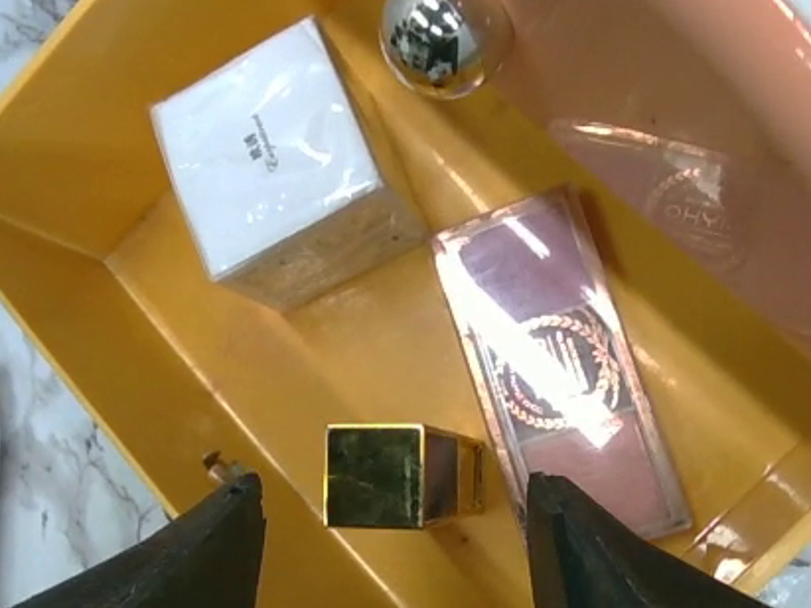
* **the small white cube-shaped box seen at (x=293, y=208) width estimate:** 55 millimeters
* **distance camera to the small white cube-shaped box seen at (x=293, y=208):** 207 millimeters
